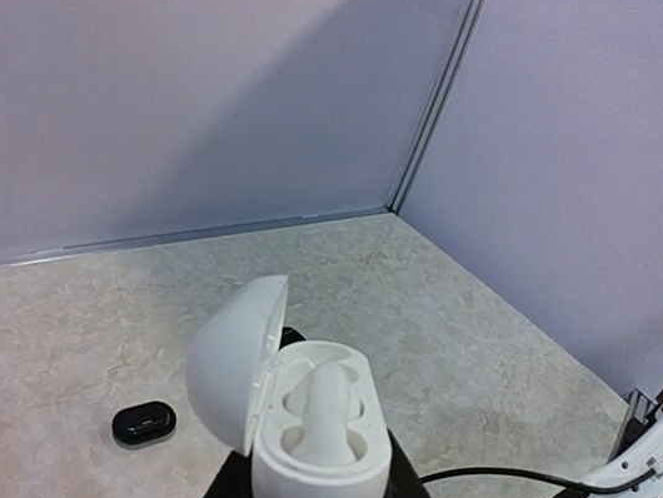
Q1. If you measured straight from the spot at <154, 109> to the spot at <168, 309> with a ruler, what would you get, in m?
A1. ~0.279 metres

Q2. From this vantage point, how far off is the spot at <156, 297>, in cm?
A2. ~54.3 centimetres

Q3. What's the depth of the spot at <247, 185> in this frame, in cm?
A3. ~74.4 centimetres

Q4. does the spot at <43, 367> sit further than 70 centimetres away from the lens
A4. no

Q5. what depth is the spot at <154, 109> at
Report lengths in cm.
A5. ~54.2 centimetres

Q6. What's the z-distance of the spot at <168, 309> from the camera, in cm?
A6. ~53.3 centimetres

